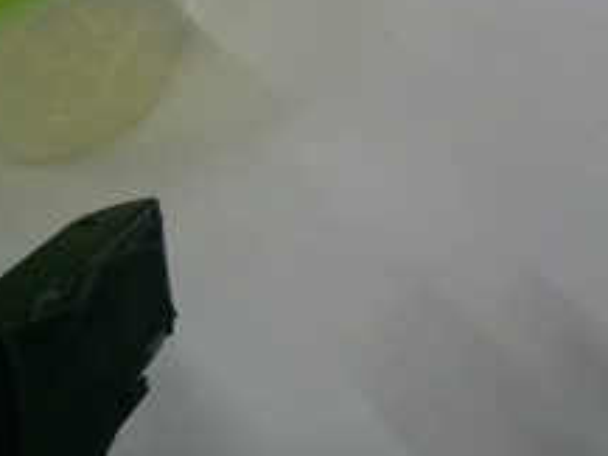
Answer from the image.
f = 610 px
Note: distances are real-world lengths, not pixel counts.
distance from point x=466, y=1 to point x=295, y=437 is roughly 129 millimeters
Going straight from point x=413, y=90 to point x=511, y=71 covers 28 millimeters.
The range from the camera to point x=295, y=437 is 132 millimeters.
